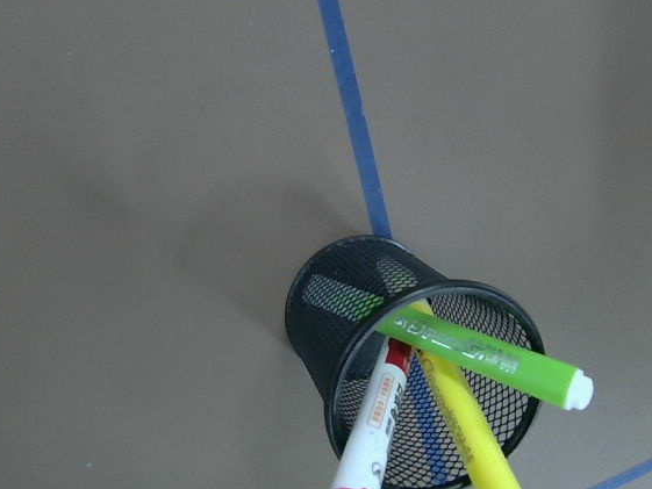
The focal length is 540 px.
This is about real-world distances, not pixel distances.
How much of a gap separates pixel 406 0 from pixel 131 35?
0.427ft

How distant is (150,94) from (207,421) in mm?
168

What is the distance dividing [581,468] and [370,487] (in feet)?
0.873

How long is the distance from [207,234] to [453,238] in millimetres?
134

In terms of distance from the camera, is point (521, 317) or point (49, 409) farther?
point (49, 409)

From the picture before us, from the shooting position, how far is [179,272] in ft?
0.861

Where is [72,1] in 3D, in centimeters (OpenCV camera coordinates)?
(-10.7, -10.3, 22.5)

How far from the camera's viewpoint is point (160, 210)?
0.254 metres

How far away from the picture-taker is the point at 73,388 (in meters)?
0.262

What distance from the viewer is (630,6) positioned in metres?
0.296

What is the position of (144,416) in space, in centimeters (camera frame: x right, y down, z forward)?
(-9.3, 8.9, 27.4)

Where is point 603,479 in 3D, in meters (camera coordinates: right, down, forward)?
(0.193, 0.163, 0.373)

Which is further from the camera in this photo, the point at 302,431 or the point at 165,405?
the point at 302,431

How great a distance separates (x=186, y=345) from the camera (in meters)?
0.272

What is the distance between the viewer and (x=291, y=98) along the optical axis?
258mm

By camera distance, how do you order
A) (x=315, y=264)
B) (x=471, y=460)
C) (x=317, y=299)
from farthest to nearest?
1. (x=315, y=264)
2. (x=317, y=299)
3. (x=471, y=460)

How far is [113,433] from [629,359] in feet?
1.047

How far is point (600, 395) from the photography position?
354 mm

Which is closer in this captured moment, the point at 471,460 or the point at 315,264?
the point at 471,460

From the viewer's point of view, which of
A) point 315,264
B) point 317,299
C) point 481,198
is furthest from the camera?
point 481,198

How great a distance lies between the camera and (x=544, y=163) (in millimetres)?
303

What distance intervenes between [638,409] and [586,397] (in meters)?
0.221

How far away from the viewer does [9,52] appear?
0.223 m
